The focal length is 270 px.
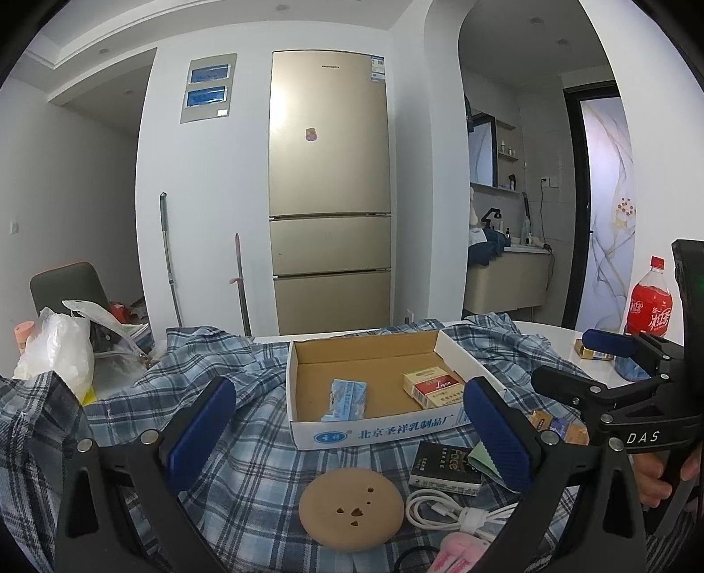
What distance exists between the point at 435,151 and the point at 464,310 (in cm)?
95.6

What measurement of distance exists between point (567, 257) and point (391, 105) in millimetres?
1655

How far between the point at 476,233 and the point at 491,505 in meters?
1.46

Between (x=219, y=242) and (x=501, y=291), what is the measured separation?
1712 millimetres

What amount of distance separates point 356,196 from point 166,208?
116.8 centimetres

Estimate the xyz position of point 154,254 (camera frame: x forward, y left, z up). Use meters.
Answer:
(1.374, 1.225, 0.211)

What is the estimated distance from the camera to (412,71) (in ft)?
4.02

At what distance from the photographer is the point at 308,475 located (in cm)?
20.2

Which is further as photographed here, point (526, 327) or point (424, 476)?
point (526, 327)

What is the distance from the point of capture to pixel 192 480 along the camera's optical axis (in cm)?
5.8

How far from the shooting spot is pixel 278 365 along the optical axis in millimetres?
389

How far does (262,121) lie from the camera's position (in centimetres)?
135.8

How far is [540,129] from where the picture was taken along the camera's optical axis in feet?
5.12

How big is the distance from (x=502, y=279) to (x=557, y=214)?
0.85 m

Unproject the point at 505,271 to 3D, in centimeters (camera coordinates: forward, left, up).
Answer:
(144.8, -91.4, 9.8)

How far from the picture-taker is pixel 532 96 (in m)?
1.51

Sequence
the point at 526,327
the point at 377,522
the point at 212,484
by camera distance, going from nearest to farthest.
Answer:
the point at 377,522 < the point at 212,484 < the point at 526,327

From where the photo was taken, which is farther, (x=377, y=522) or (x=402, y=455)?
(x=402, y=455)

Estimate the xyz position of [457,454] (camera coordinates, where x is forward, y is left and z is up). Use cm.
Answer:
(19.8, -9.6, -14.8)

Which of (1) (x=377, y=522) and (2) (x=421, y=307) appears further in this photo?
(2) (x=421, y=307)

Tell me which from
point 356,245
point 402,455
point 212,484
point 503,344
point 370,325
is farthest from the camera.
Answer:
point 370,325

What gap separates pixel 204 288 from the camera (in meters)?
1.51

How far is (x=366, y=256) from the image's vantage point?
1.19 meters
